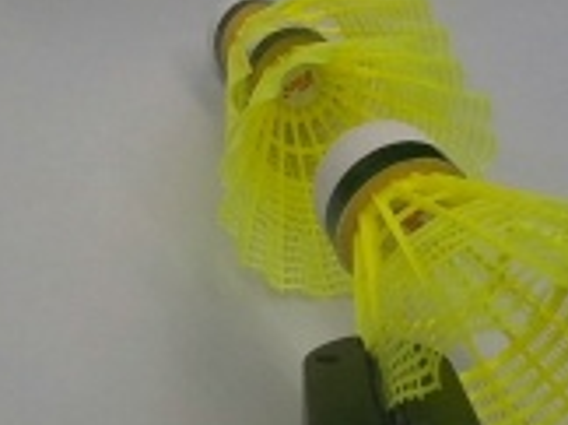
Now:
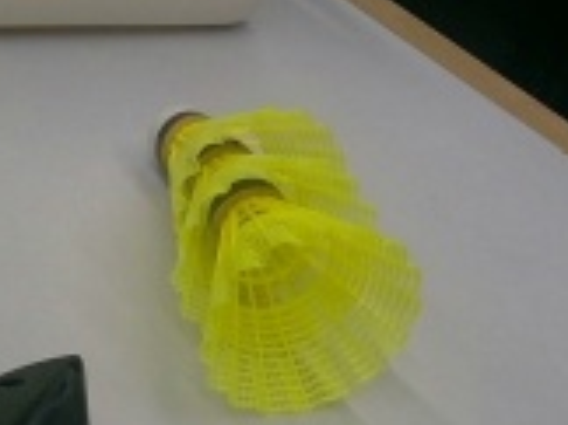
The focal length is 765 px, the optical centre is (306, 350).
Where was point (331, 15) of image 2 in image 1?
out of view
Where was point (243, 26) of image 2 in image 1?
out of view
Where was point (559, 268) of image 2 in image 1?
out of view
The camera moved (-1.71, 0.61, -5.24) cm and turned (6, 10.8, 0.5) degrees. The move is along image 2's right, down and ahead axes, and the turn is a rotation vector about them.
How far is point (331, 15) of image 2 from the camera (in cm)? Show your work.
In image 1: out of view, so can't triangulate
Estimated depth ~ 46.9 cm
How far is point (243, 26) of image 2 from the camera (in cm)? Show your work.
In image 1: out of view, so can't triangulate
Estimated depth ~ 41.8 cm
